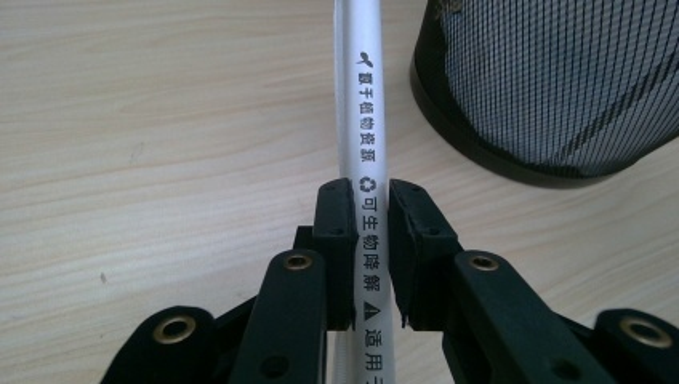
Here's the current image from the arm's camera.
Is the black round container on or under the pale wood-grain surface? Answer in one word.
On
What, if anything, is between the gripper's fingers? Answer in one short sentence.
A long, thin white stick with dark Chinese printing on it is between the gripper's fingers.
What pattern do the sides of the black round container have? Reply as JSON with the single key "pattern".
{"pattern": "mesh"}
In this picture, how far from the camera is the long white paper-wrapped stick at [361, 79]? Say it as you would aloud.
four inches
